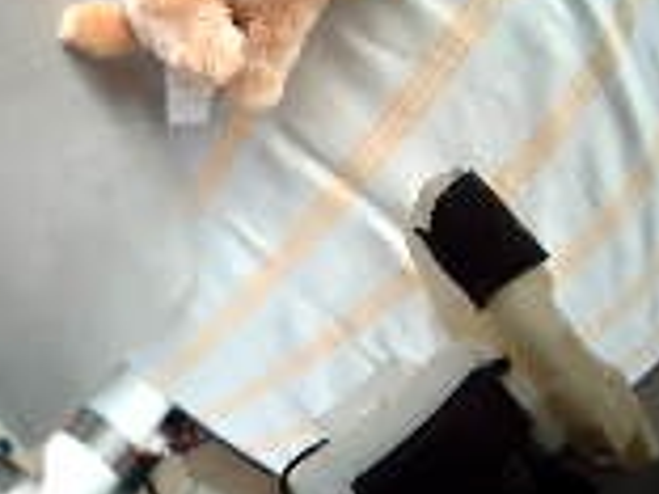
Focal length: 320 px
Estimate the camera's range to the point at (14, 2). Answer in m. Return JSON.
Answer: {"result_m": 0.050}
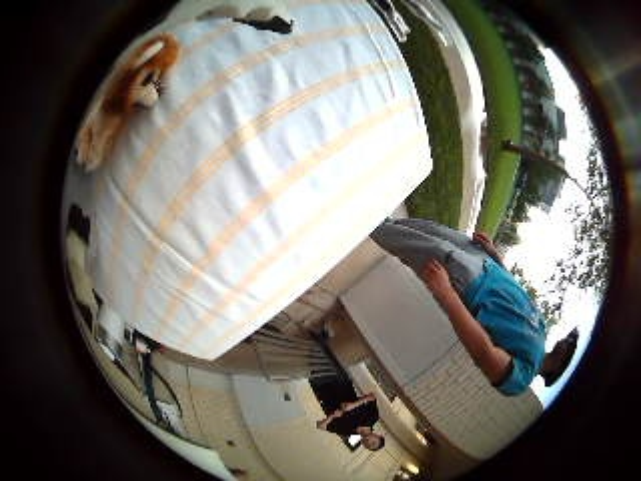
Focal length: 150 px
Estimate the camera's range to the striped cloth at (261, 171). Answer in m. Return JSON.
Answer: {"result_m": 0.141}
